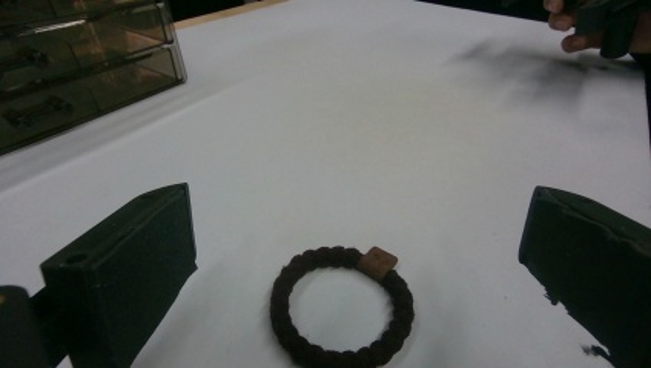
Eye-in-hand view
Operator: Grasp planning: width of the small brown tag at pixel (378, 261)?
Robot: 13 millimetres
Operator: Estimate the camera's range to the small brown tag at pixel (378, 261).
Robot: 159 millimetres
